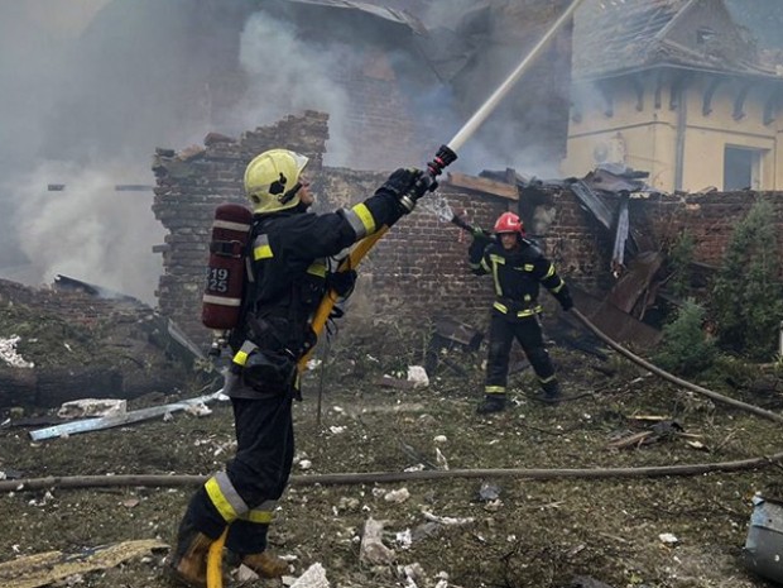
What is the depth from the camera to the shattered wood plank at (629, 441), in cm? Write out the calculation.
Edges: (610, 447), (654, 433)
True span across the view ~ 35.3 cm
Span in pixels = sqrt((654 - 610)**2 + (447 - 433)**2) = 46 px
Focal length ~ 760 px
Depth = focal length * true span / span in pixels = 760 * 35.3 / 46 = 583.2 cm
